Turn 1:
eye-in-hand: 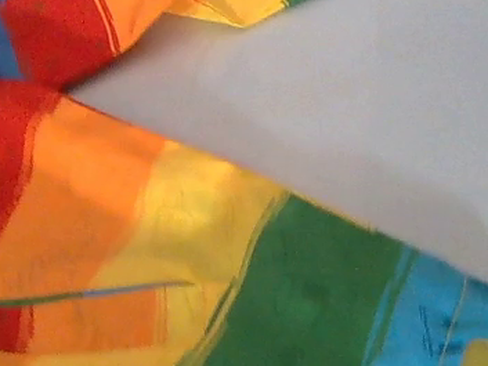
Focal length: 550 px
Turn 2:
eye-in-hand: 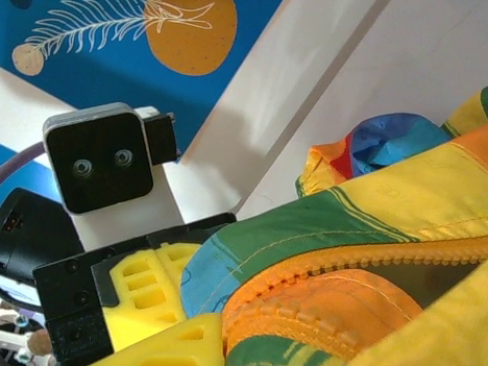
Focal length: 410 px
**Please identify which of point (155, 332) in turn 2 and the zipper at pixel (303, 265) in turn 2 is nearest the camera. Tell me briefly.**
Going with the zipper at pixel (303, 265) in turn 2.

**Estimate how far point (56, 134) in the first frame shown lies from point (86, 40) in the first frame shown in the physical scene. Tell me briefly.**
About 2.8 in.

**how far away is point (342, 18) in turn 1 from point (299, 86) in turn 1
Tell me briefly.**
Around 2.0 in.

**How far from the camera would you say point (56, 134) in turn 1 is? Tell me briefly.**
Somewhere near 9.3 in.

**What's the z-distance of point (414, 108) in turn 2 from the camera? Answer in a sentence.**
It's about 19.4 in away.

